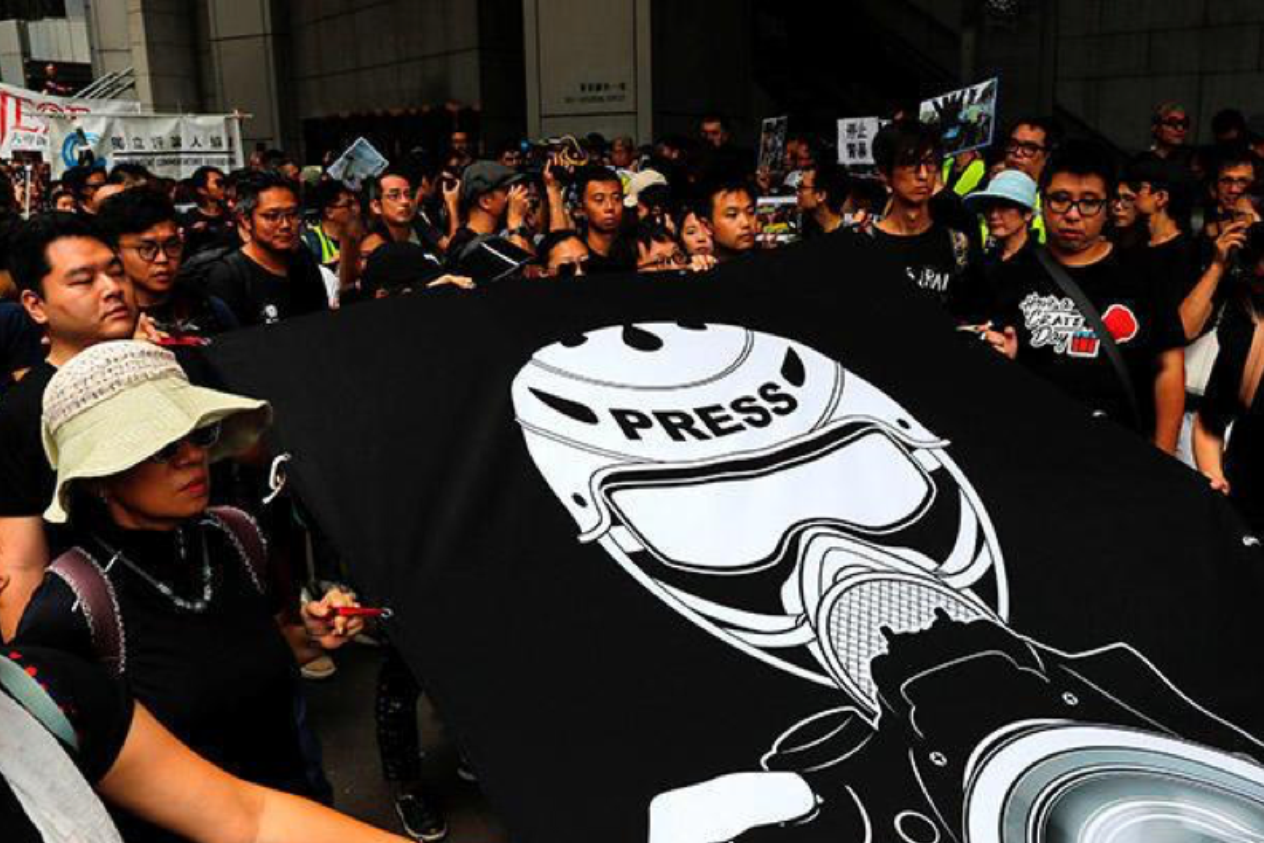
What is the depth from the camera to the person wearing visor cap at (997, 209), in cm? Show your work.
Opposite edges: (1001, 170), (1001, 261)
Actual span parallel to the image plane ≈ 34.6 cm
Span in the image = 261 − 170 = 91 px
Focal length ≈ 1160 px
Distance = focal length × actual span ÷ span in the image = 1160 × 34.6 ÷ 91 = 441.1 cm
